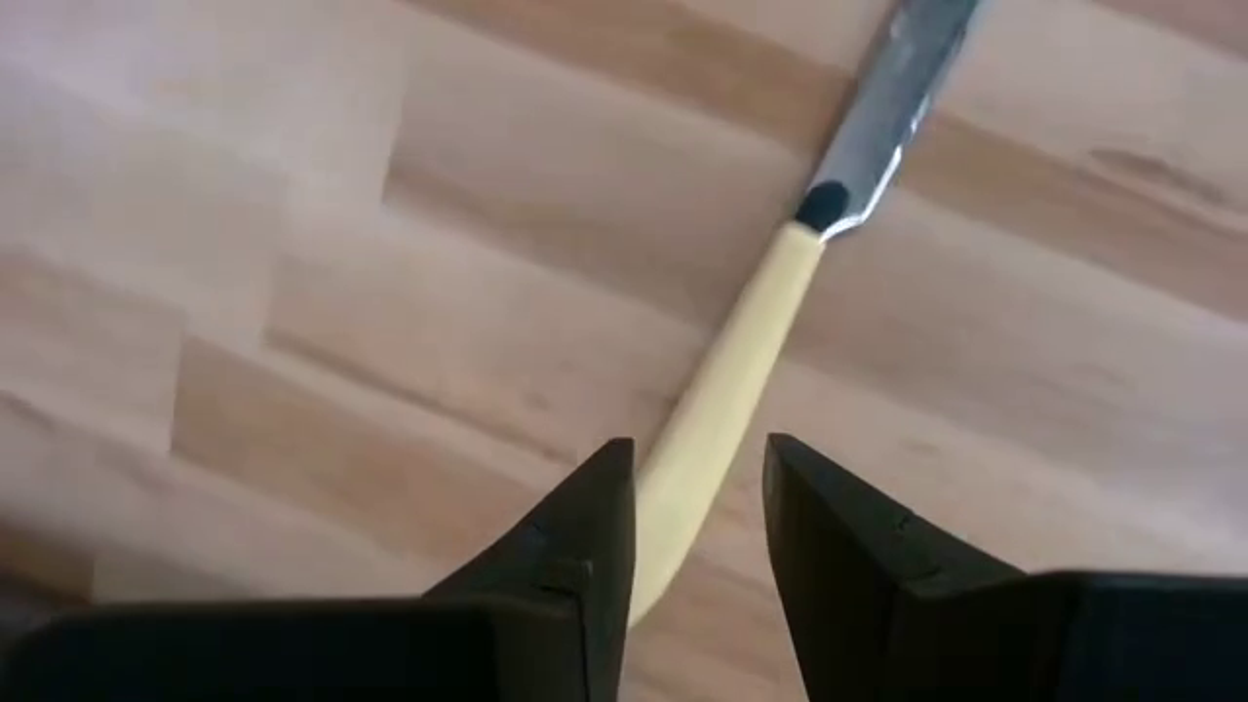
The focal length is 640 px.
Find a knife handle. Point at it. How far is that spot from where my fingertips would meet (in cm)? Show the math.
Where the fingertips would meet: pixel (695, 459), depth ≈ 10.9 cm
Knife handle: pixel (687, 465), depth ≈ 15.9 cm
Ahead = object depth - fingertip depth = 15.9 - 10.9 = 5.0 cm
Right of the fingertips ≈ 0.3 cm
Down from the fingertips ≈ 1.0 cm
Distance = √(ahead² + right² + down²) = √(5.0² + 0.3² + 1.0²) = 5.1 cm
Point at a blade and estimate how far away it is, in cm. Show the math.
Pixel: (890, 94)
Edge pixels: (855, 96), (918, 127)
Apparent span = √((918 - 855)² + (127 - 96)²) = 70 px
True span ≈ 1.5 cm
Depth = focal length · true span / apparent span = 640 · 1.5 / 70 = 13.7 cm
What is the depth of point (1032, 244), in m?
0.14
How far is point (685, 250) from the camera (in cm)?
15.1
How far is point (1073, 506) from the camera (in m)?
0.16
